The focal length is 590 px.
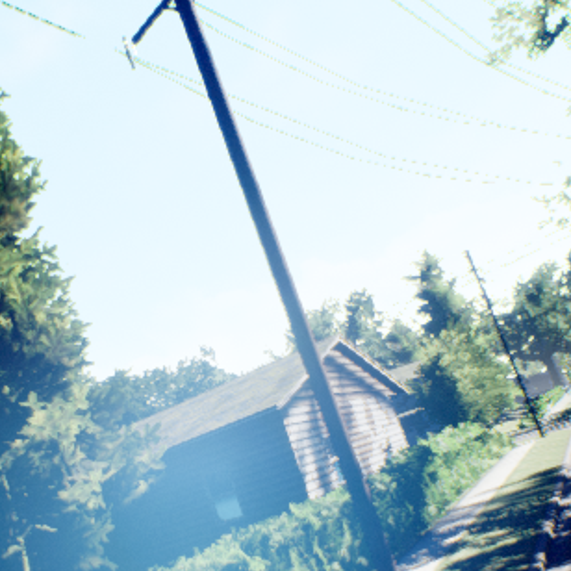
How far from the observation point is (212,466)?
646 inches

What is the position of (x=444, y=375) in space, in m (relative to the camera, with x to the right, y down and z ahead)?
(7.44, 4.54, 29.04)

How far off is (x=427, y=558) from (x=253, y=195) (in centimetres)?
969

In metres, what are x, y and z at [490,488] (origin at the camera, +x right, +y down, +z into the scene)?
(7.13, 7.24, 20.77)

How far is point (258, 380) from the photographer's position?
19.1m

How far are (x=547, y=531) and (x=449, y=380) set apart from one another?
1626 cm

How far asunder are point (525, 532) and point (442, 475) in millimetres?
7777

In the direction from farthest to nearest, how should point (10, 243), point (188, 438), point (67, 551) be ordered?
point (10, 243) > point (188, 438) > point (67, 551)

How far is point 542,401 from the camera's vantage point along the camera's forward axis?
64333 millimetres

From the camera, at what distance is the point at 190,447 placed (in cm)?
1680

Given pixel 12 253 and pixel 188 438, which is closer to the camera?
pixel 188 438

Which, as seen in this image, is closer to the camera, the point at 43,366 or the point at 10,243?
the point at 43,366

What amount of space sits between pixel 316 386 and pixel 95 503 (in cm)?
1035

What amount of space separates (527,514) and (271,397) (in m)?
6.83

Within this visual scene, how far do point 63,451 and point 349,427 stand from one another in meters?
9.45

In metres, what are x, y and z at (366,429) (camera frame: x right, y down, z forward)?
(2.81, 5.21, 20.90)

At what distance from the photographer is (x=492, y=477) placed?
2377 cm

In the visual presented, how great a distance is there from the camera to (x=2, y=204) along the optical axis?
57.1ft

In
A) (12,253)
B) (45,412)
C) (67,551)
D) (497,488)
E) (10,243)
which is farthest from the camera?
(497,488)

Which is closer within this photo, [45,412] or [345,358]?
[45,412]

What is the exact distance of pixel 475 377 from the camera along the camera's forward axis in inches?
1190

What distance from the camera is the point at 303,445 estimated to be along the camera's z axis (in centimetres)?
1603

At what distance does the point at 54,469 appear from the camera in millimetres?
14407
